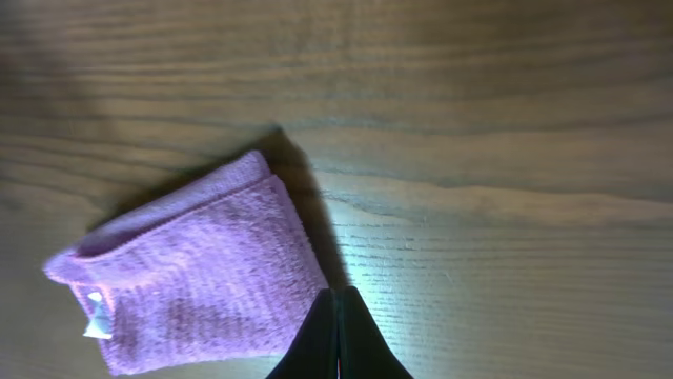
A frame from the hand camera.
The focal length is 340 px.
- camera range to the spot at pixel (169, 182): 20.8 cm
- the spot at pixel (318, 341) camera depth: 6.4 cm
- the spot at pixel (648, 112) distance from the spot at pixel (22, 231): 38.4 cm
- more remote of the spot at pixel (648, 112) and the spot at pixel (22, 231): the spot at pixel (22, 231)
- line length the spot at pixel (406, 347) to the spot at pixel (441, 60): 15.9 cm
- depth of the spot at pixel (324, 122): 17.7 cm
